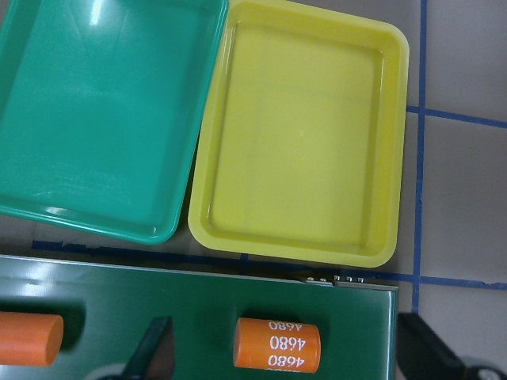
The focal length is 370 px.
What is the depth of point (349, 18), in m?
0.492
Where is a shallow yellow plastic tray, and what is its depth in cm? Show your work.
Pixel: (298, 176)
Opposite edges: (203, 119), (402, 144)
Apparent size = sqrt((402 - 203)^2 + (144 - 119)^2) = 201 px
Actual size ≈ 25.8 cm
Depth = focal length * actual size / apparent size = 370 * 25.8 / 201 = 47.5 cm
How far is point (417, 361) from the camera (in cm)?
12.6
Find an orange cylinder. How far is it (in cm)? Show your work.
Pixel: (266, 344)
Opposite edges: (235, 342), (320, 349)
Apparent size = sqrt((320 - 235)^2 + (349 - 342)^2) = 85 px
Actual size ≈ 8.3 cm
Depth = focal length * actual size / apparent size = 370 * 8.3 / 85 = 36.1 cm
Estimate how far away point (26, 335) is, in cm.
32.7
